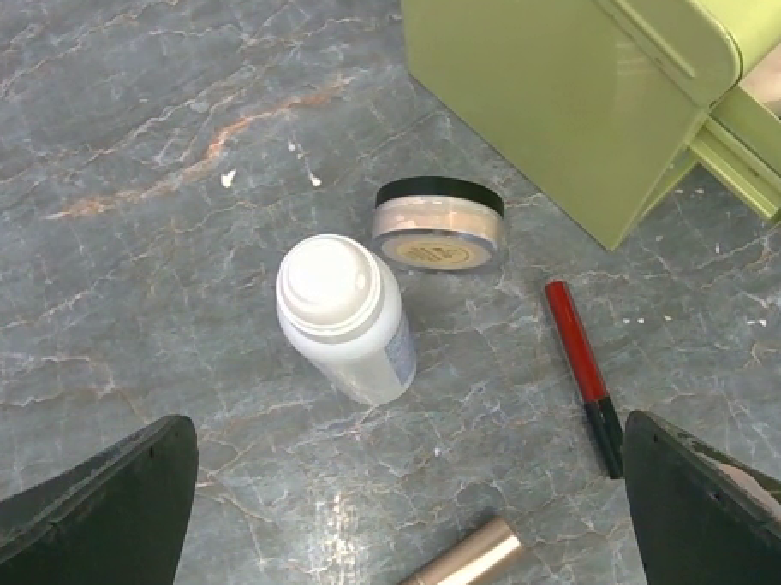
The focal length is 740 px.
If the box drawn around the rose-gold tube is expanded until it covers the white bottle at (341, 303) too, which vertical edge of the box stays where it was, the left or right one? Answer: right
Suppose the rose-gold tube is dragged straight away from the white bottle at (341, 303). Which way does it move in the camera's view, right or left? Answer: right
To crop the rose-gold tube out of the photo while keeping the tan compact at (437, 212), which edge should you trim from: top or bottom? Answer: bottom
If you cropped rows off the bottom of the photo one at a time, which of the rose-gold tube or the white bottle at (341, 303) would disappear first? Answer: the rose-gold tube
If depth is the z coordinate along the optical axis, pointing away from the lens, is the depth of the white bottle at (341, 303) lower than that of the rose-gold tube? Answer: yes
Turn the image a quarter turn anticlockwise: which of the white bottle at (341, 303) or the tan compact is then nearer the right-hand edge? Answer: the white bottle
